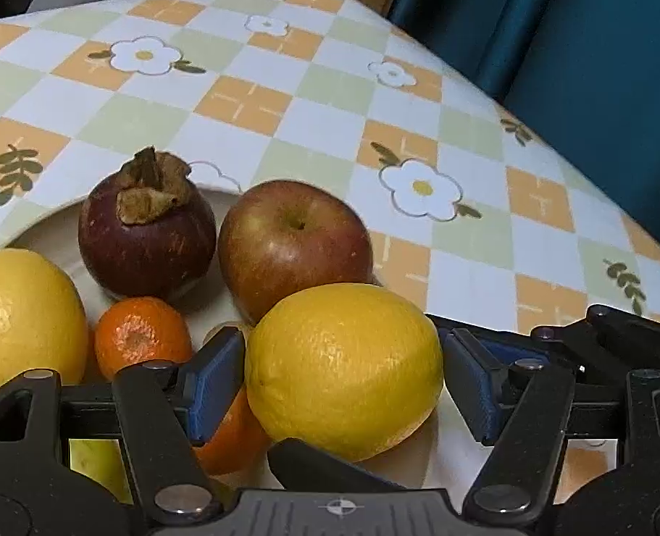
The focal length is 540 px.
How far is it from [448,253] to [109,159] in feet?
0.660

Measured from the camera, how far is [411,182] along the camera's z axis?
343 mm

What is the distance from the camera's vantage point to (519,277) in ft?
1.023

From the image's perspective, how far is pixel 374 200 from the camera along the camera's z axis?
32.1cm

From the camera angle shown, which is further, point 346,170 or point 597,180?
point 597,180

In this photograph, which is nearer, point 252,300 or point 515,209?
point 252,300

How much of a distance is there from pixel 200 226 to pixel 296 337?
8.2cm

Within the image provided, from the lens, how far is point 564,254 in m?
0.338

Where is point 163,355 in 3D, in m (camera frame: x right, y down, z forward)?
(-0.059, 0.032, 0.185)

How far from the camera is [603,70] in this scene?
0.404m

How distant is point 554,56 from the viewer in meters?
0.443

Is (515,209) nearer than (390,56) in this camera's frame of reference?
Yes

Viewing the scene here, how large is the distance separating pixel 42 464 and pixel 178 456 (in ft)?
0.066

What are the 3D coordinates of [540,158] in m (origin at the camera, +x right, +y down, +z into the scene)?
(0.171, -0.086, 0.411)

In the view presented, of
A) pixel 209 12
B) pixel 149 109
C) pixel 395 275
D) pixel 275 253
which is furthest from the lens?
pixel 209 12

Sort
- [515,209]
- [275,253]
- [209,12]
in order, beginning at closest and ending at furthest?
[275,253]
[515,209]
[209,12]

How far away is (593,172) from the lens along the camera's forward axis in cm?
44.3

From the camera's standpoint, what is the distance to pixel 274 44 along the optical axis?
41.2 centimetres

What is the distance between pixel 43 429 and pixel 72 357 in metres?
0.105

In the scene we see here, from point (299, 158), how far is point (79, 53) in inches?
7.25

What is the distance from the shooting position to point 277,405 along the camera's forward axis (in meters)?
0.148

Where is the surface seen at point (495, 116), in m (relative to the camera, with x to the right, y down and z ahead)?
(0.142, -0.127, 0.435)

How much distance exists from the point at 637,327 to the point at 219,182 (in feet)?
0.734
